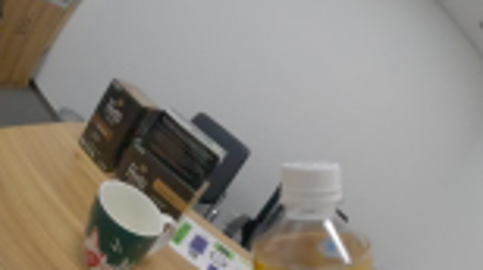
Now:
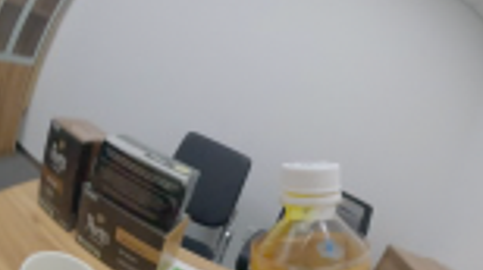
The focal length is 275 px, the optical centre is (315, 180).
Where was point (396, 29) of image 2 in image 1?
[408, 64]
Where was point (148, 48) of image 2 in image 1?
[180, 26]
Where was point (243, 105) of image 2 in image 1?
[253, 100]
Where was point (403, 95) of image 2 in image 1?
[398, 125]
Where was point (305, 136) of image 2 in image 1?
[302, 142]
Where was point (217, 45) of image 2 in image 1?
[244, 40]
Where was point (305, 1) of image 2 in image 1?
[332, 19]
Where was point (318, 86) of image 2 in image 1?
[324, 100]
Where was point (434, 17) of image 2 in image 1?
[446, 60]
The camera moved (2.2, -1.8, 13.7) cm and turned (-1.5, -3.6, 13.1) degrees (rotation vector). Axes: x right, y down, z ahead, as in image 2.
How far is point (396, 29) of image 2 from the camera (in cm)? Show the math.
Match in image 1: (408, 64)
Lens distortion: too large to triangulate
Estimated depth ≈ 152.9 cm
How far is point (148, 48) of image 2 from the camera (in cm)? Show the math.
Match in image 1: (180, 26)
Lens distortion: too large to triangulate
Estimated depth ≈ 124.2 cm
